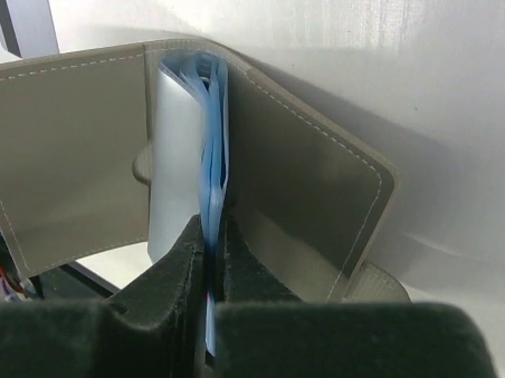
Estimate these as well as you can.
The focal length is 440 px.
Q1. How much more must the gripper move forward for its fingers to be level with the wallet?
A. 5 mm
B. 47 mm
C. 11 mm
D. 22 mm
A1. D

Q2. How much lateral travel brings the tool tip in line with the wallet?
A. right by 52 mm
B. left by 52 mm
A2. B

